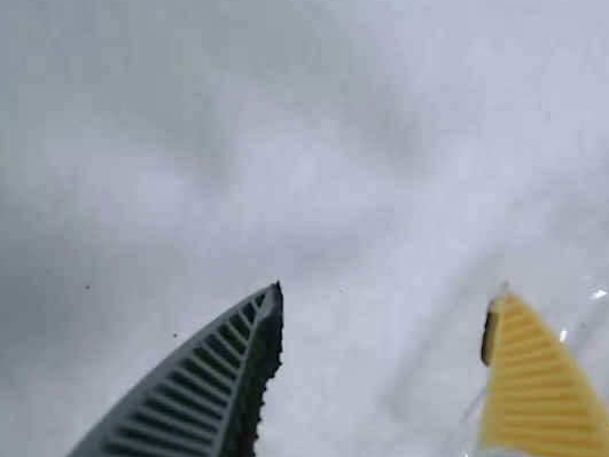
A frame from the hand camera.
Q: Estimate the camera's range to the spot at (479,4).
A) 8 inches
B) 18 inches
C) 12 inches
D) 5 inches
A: D
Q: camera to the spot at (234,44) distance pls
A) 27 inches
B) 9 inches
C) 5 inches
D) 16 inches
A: C
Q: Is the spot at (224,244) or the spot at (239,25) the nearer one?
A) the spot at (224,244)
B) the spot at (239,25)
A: B
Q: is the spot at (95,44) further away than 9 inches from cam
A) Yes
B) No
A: B
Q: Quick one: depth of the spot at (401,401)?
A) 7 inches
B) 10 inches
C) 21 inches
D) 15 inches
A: A
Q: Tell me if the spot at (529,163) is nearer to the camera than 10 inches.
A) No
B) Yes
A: B
